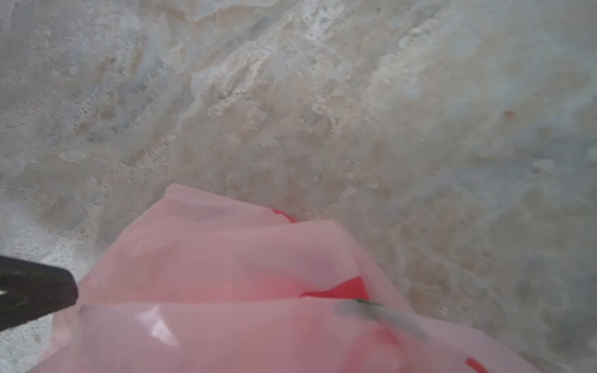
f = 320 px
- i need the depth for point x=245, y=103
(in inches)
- The camera sees point x=245, y=103 at a depth of 6.1 inches.
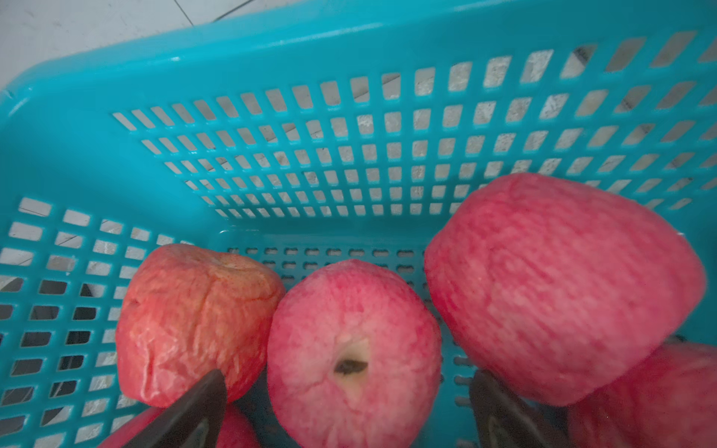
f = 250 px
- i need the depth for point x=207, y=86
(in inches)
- The camera sees point x=207, y=86 at a depth of 3.6 inches.
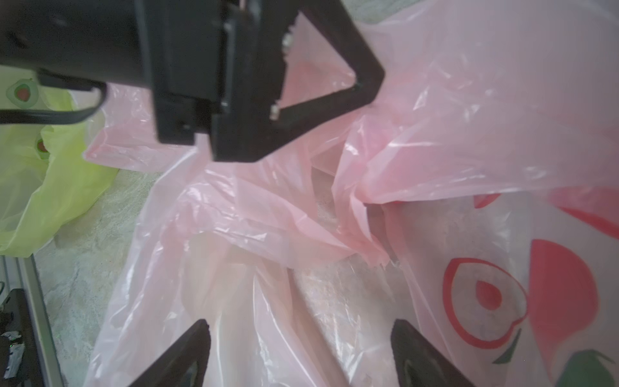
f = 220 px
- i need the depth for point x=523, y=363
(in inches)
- The camera sees point x=523, y=363 at a depth of 4.9 inches.
